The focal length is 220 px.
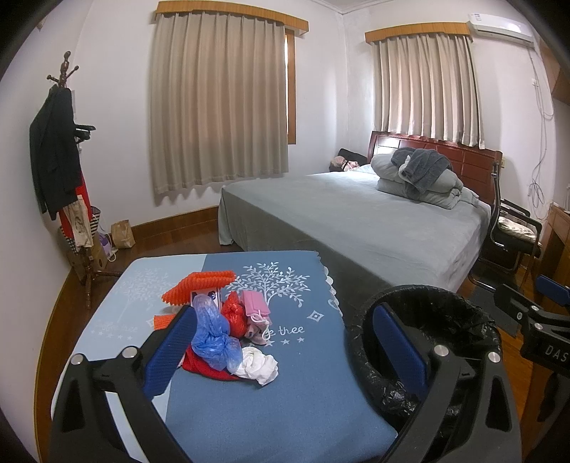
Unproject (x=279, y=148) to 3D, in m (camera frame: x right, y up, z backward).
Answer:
(-0.058, 1.085, -2.351)

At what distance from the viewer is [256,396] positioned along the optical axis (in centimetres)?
25.8

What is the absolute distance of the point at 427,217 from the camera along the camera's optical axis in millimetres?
1065

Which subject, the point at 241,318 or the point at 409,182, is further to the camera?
the point at 409,182

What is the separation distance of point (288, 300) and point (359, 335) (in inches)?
6.89

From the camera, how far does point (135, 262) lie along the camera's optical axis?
587mm

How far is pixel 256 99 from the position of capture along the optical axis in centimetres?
196.6

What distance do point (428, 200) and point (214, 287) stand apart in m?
1.544

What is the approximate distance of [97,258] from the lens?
1.281 metres

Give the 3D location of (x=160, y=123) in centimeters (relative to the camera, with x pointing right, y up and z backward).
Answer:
(-116.7, 112.1, -158.4)

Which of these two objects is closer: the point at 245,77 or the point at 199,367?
the point at 199,367

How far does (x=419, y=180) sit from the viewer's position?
1.262 metres

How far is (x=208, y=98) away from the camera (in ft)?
5.669

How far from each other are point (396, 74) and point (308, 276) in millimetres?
2880

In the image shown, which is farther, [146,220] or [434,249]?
[146,220]

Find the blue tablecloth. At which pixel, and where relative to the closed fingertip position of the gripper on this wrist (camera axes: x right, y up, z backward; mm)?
(285, 391), offset (1, -186, -137)

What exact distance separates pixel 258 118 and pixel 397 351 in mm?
2474

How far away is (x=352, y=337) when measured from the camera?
13.25 inches
